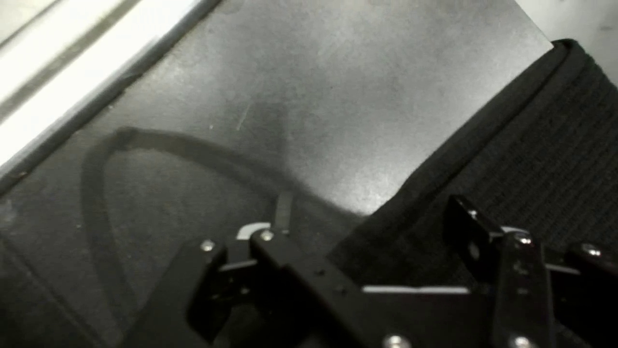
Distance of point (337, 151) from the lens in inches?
6.8 inches
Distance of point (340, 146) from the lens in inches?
6.8 inches
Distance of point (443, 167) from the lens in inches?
6.9 inches
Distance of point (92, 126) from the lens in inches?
6.3 inches
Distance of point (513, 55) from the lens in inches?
7.4 inches
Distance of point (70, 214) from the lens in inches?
6.1 inches
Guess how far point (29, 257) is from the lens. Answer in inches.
6.0 inches
